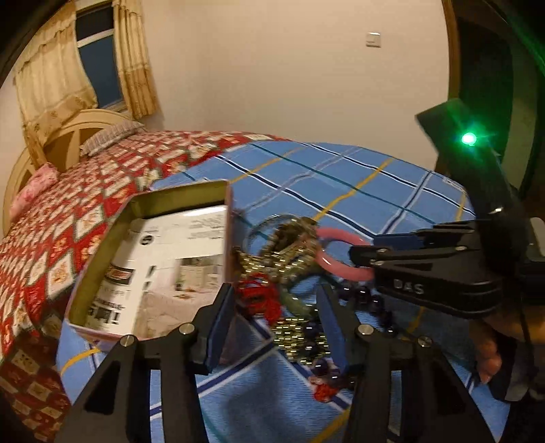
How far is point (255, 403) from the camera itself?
4.31 inches

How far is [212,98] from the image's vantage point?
1.709m

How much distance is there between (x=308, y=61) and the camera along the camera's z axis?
0.989 metres

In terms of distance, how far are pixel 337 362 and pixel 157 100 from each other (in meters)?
2.554

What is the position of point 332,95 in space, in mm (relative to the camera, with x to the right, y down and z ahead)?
(364, -875, 1067)

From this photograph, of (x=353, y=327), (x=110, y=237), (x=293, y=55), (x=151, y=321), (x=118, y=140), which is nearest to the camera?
(x=353, y=327)

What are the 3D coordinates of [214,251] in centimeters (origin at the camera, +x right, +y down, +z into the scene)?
(-6.5, 1.7, 22.1)

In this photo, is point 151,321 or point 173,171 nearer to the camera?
point 151,321

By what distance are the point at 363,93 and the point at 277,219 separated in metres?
1.180

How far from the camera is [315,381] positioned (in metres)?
0.117

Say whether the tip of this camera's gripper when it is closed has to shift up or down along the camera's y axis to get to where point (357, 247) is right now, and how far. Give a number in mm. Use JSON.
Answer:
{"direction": "up", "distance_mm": 24}

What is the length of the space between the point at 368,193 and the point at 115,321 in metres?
0.352

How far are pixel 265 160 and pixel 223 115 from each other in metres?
1.796

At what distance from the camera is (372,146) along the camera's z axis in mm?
1120

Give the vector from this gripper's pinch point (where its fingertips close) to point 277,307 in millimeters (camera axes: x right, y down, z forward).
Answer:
(2, 22, 27)

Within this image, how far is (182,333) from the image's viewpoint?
0.070 metres

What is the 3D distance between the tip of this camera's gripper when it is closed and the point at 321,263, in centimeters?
5.5

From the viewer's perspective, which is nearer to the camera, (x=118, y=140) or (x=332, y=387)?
(x=332, y=387)

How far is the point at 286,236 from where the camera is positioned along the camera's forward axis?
0.680 ft

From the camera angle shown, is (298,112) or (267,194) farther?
(298,112)

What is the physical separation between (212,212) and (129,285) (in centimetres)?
14.3

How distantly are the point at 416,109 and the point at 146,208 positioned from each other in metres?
1.279

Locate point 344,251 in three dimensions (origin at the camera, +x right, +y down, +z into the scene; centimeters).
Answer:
(7.3, 1.7, 21.0)

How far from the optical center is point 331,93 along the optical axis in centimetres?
106.1

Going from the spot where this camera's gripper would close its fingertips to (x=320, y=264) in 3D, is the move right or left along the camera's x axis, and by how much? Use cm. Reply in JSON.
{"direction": "right", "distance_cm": 3.8}

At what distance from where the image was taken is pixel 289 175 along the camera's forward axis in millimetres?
330

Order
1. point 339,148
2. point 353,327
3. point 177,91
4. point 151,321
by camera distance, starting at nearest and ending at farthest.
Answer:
point 353,327 → point 151,321 → point 339,148 → point 177,91
